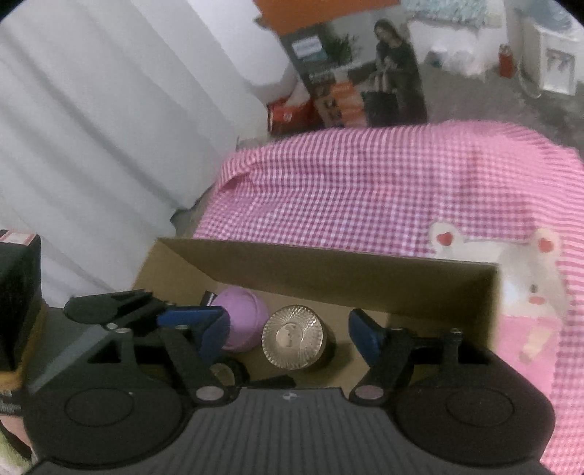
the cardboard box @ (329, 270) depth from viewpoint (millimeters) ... 196
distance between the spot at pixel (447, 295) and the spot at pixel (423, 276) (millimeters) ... 30
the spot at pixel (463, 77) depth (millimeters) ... 929
